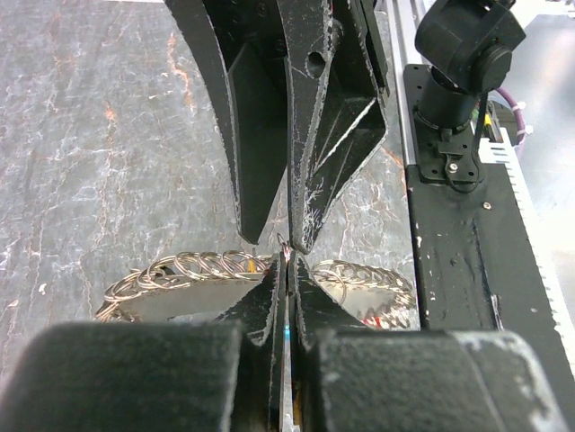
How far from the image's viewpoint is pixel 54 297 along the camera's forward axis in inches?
12.69

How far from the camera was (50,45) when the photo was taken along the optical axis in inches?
20.53

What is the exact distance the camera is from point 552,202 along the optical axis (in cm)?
37.6

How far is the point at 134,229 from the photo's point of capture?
0.359 meters

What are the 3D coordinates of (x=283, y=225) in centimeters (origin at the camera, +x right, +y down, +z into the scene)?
(-0.9, 0.9, 36.3)

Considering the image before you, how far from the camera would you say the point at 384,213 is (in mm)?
370

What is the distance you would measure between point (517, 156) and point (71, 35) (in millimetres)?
650

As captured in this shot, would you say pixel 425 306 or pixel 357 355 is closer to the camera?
pixel 357 355

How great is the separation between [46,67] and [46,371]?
2.010 ft

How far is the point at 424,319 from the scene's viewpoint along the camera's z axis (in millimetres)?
312

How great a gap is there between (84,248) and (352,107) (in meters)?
0.308

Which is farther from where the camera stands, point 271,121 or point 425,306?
point 425,306

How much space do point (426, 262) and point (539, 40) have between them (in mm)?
436

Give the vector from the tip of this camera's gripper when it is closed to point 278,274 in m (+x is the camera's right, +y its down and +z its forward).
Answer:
(-0.003, 0.001, -0.029)

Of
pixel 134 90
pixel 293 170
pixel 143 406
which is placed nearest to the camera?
pixel 143 406

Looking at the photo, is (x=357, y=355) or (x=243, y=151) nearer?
(x=357, y=355)

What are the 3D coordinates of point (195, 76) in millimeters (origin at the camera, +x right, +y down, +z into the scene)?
(-134, -193, 483)

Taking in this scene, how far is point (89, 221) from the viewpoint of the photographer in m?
0.364

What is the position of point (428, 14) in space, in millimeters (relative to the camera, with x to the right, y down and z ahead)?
(129, -193, 333)

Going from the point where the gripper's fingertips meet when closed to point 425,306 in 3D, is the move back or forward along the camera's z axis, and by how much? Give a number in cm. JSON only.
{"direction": "forward", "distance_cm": 16.9}

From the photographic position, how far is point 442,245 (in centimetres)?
34.9

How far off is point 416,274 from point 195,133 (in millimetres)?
298

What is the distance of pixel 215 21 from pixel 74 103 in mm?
404

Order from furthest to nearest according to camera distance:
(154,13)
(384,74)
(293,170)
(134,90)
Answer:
1. (154,13)
2. (134,90)
3. (384,74)
4. (293,170)

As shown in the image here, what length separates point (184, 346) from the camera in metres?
0.033

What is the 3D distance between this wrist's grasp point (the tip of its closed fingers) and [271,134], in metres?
0.073

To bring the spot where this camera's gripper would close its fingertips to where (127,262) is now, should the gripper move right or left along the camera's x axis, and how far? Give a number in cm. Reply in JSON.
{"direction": "left", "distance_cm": 15.9}
